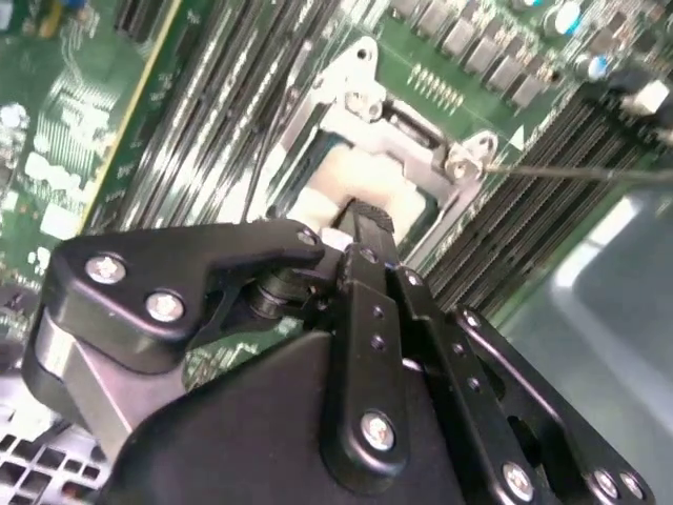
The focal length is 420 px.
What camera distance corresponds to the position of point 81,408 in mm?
70

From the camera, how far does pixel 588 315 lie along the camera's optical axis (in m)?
0.163

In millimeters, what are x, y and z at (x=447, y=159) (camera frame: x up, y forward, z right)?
(34, 156, 42)

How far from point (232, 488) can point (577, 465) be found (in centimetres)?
7.1

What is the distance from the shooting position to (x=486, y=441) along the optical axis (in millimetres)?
73

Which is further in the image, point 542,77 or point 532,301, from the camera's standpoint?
point 532,301

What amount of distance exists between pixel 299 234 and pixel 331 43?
2.80 inches

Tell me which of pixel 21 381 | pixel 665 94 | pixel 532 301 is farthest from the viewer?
pixel 21 381

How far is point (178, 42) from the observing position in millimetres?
121

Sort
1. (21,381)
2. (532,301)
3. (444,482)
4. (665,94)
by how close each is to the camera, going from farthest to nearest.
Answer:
(21,381) → (532,301) → (665,94) → (444,482)

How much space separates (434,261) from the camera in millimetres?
178

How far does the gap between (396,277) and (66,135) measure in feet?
0.427

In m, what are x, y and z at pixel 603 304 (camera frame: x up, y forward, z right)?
(-0.021, 0.161, 0.104)

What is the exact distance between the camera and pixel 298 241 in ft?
0.371

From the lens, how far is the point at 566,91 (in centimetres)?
15.2

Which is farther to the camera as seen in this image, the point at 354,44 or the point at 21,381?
the point at 21,381

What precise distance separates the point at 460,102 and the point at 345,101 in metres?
0.042

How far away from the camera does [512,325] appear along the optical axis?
0.191 m

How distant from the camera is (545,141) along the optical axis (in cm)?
15.9

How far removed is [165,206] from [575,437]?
0.493ft

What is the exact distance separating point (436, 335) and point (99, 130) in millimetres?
138

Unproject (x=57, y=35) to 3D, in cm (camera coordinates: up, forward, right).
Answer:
(7.2, 13.7, -9.3)

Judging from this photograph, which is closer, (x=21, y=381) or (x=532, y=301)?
(x=532, y=301)
